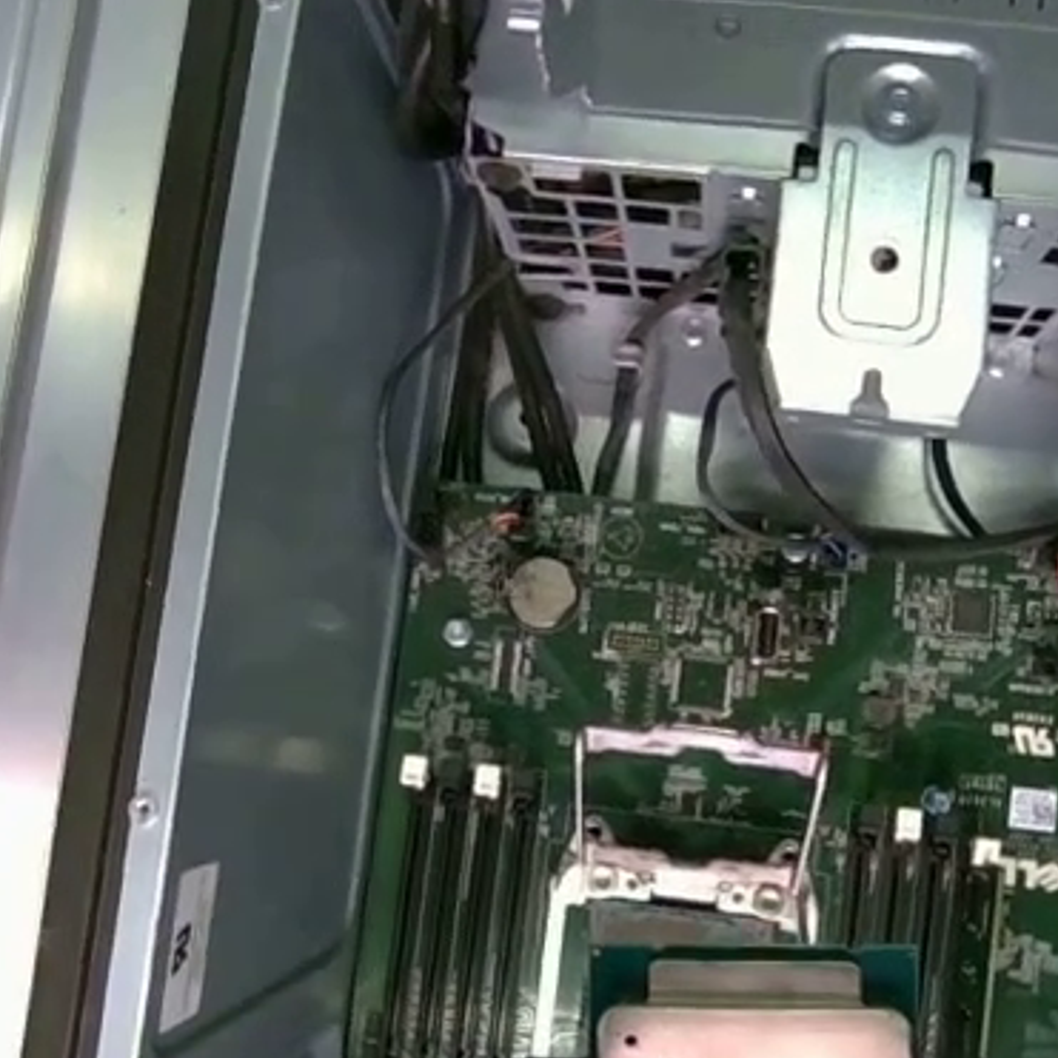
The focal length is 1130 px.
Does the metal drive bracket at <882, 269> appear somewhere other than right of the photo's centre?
no
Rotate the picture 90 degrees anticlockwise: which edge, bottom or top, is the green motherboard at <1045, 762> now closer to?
top
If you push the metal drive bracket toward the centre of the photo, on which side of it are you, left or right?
right
